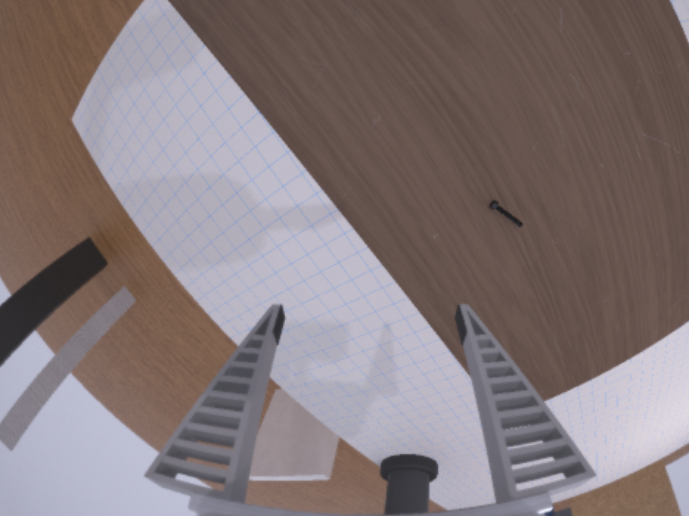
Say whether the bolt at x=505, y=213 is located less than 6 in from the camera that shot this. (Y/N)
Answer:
N
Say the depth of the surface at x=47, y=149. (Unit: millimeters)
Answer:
~1217 mm
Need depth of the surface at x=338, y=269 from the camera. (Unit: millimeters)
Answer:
~258 mm
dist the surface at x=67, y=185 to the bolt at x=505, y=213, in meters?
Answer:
~2.075 m
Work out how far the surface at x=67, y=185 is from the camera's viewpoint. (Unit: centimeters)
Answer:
~130.3 cm
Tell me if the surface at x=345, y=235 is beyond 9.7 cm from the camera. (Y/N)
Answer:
Y
